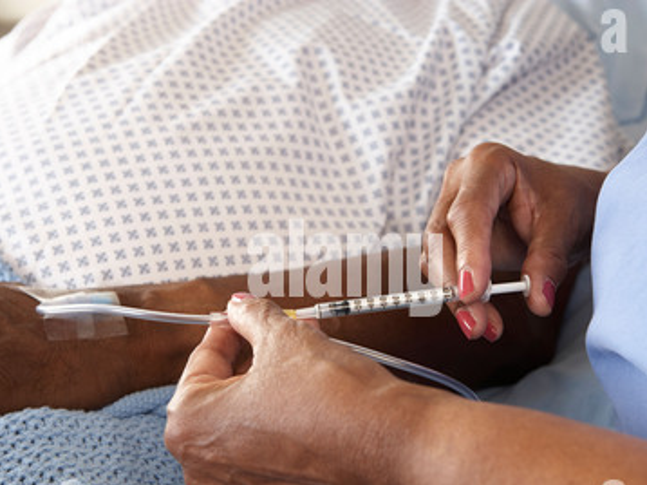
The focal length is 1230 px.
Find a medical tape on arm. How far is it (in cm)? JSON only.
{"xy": [78, 319], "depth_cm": 70.3}
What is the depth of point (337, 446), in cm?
53.6
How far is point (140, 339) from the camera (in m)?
0.722
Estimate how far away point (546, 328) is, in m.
0.799
